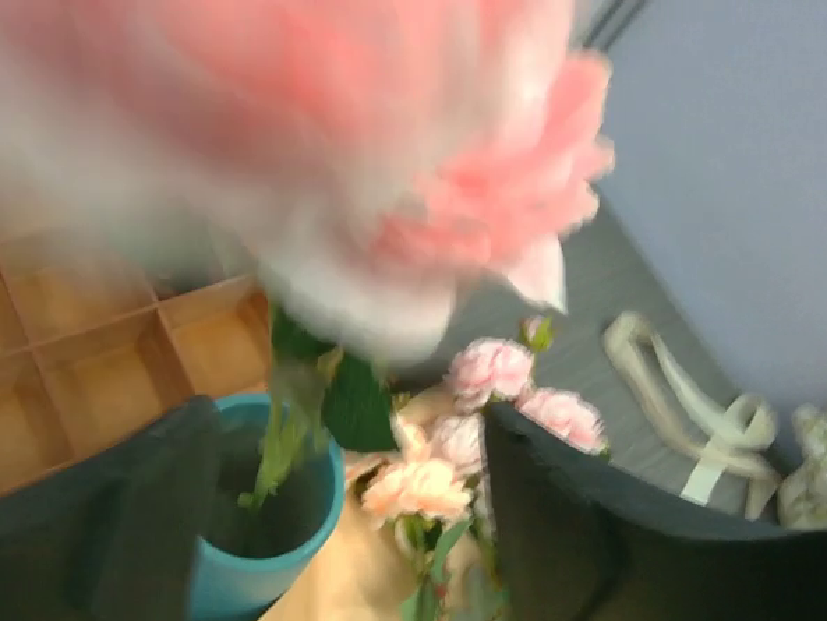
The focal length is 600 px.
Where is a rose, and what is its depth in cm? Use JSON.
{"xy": [555, 408], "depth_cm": 43.1}
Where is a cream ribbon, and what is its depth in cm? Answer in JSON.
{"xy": [737, 426], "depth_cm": 61.3}
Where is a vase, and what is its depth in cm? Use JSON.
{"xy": [240, 582], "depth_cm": 22.7}
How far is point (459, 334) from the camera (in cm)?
56.5
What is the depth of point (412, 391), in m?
0.520
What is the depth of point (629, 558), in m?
0.068
